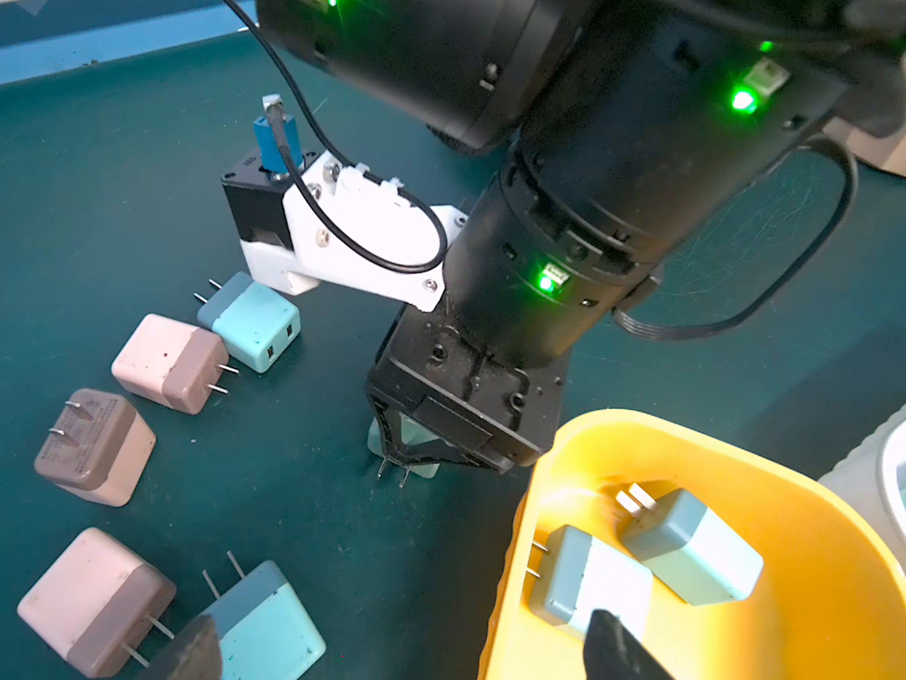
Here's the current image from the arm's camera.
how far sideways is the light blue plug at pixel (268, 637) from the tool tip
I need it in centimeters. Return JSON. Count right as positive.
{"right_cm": -6}
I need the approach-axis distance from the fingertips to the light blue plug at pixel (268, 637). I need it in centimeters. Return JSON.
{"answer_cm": 6}
